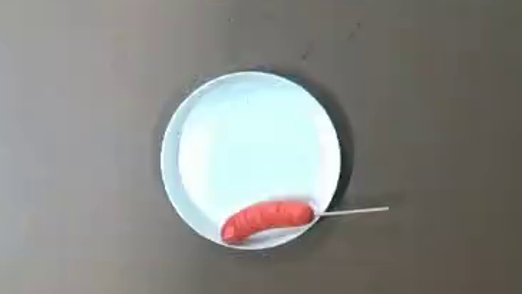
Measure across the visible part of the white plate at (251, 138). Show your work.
True span ~ 18.4 cm
Edges: (163, 180), (332, 123)
Span in pixels = sqrt((332 - 163)**2 + (180 - 123)**2) = 178 px
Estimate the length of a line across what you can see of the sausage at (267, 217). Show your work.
True span ~ 9.4 cm
Edges: (221, 230), (310, 206)
Span in pixels = sqrt((310 - 221)**2 + (230 - 206)**2) = 92 px
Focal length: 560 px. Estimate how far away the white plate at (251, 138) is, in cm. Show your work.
Depth = focal length * true span / span in pixels = 560 * 18.4 / 178 = 57.9 cm
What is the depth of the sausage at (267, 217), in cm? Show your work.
Depth = focal length * true span / span in pixels = 560 * 9.4 / 92 = 57.2 cm
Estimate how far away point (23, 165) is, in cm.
60.1
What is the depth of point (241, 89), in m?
0.571
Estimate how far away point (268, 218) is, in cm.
56.8
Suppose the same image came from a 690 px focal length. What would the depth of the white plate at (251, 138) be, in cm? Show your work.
Depth = focal length * true span / span in pixels = 690 * 18.4 / 178 = 71.3 cm
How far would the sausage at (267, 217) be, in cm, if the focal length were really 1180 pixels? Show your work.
Depth = focal length * true span / span in pixels = 1180 * 9.4 / 92 = 120.6 cm
